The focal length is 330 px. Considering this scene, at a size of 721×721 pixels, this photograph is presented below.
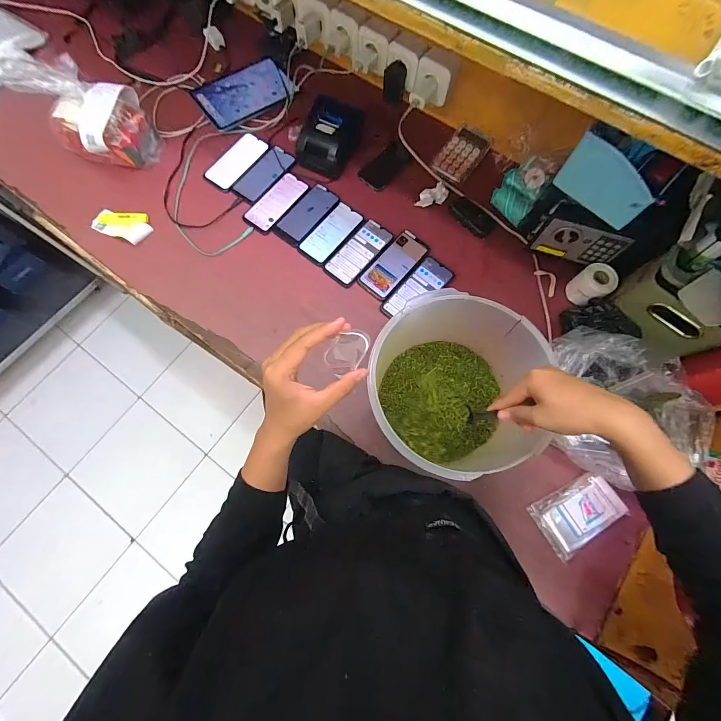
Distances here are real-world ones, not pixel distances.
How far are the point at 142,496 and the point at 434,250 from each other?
1518 millimetres

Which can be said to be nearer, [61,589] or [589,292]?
[589,292]

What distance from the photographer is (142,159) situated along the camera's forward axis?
0.795m

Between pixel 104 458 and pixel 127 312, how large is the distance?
2.126ft

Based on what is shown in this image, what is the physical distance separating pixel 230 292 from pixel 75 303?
123.2 centimetres

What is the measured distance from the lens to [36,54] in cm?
89.9

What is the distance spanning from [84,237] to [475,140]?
95.0 centimetres

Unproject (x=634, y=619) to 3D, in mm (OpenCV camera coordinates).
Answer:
(433, 409, 530)

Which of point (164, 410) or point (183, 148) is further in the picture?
point (164, 410)

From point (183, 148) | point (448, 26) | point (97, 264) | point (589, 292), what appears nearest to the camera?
point (448, 26)

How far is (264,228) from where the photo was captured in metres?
0.770

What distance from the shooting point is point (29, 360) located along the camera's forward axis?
1.480 metres

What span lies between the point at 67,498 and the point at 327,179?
1.616m

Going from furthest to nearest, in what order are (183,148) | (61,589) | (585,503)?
(61,589) > (183,148) > (585,503)

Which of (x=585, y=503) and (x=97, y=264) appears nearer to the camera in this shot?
(x=585, y=503)

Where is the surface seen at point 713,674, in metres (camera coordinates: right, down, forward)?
(0.280, 0.250, 0.266)

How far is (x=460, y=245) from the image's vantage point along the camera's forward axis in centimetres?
76.0

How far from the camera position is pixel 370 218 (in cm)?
77.5

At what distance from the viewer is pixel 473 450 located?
0.575m

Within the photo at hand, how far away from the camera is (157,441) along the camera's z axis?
4.854 ft

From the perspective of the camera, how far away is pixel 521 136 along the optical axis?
2.546ft

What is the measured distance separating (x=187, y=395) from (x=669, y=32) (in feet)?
5.549

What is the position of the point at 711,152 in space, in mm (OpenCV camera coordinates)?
(308, -182, 294)
